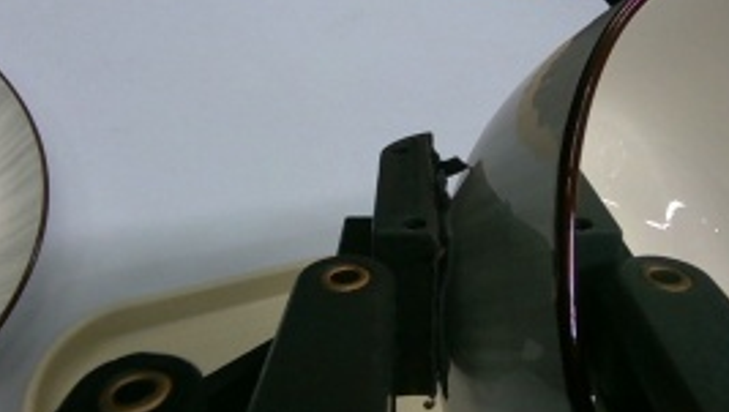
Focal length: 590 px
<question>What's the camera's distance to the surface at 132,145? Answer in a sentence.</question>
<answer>It's 25.4cm away.</answer>
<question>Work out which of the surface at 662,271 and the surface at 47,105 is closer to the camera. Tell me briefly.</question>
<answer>Closer: the surface at 662,271</answer>
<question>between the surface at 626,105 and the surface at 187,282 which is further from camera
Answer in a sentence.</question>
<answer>The surface at 187,282 is the more distant one.</answer>
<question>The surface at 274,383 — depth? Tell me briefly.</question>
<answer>Somewhere near 5.8cm.</answer>
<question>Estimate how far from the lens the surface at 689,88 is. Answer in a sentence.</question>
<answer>The camera is 16.2cm from the surface at 689,88.</answer>
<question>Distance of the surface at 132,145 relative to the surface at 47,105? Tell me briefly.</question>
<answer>Straight line: 3.6cm.</answer>
